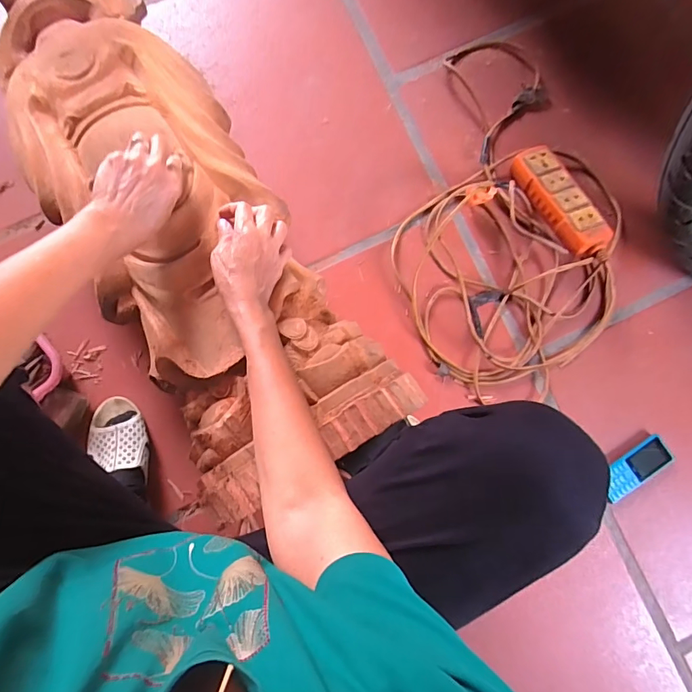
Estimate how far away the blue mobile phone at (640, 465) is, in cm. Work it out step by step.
Edges: (608, 497), (670, 451)
True size parallel to the image plane ≈ 12.3 cm
Size in pixels = √((670 - 608)² + (497 - 451)²) = 77 px
Focal length ≈ 440 px
Depth = focal length · true size / size in pixels = 440 · 12.3 / 77 = 70.3 cm
